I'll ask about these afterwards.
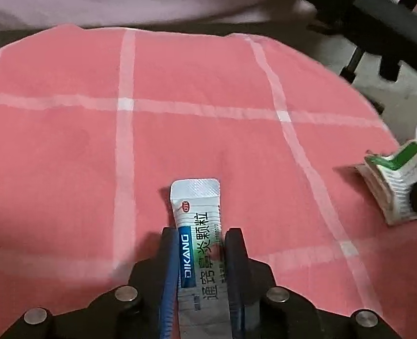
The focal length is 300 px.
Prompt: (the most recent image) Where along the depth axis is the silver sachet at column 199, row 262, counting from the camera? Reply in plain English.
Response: It's about 11.3 cm away.

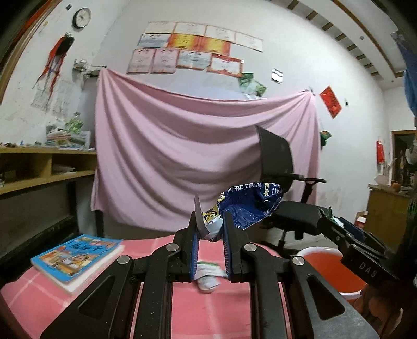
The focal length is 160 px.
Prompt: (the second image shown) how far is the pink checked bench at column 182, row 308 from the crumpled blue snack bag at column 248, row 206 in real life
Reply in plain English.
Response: Around 18.1 cm.

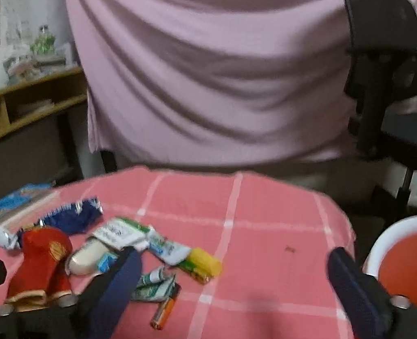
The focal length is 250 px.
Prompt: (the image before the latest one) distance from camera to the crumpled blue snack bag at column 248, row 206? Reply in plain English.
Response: 14.3 cm.

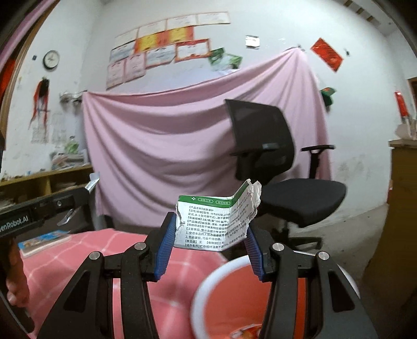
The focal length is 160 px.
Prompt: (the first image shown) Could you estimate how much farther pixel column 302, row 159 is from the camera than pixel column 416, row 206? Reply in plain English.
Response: It's 3.8 cm farther away.

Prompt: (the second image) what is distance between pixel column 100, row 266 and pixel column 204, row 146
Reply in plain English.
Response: Approximately 95.8 cm.

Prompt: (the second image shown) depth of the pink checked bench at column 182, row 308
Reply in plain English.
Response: Depth: 17.1 cm.

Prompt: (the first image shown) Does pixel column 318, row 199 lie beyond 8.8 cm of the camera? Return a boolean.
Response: True

